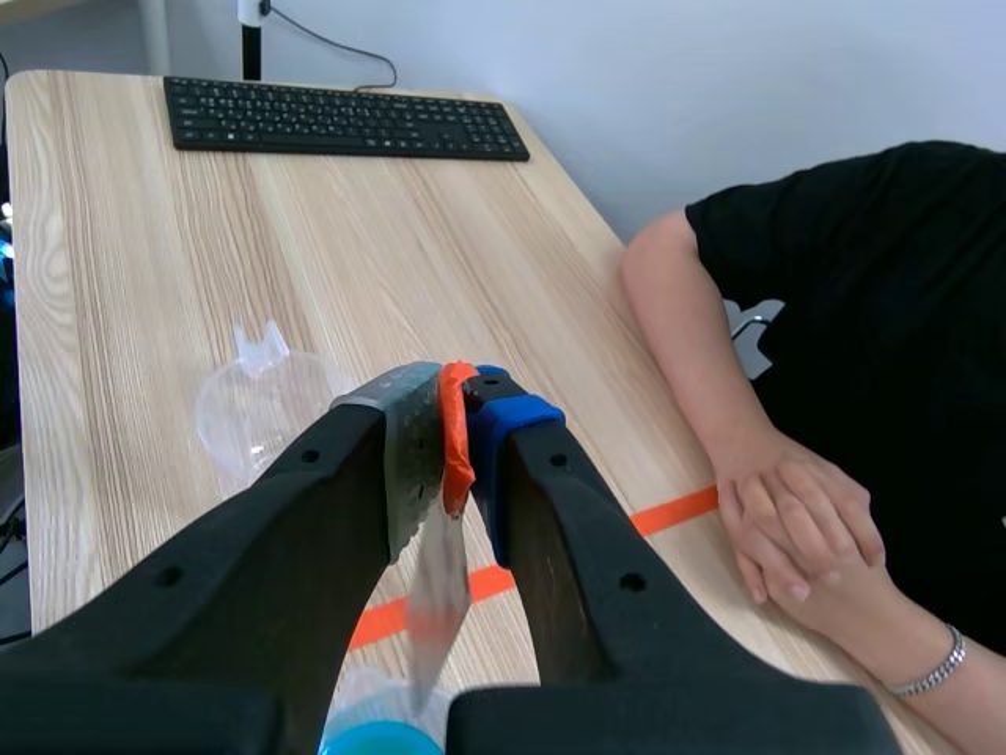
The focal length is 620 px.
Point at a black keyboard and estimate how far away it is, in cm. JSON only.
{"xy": [214, 117], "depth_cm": 64.9}
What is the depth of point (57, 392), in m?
0.421
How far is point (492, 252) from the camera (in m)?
0.665
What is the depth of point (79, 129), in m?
0.597
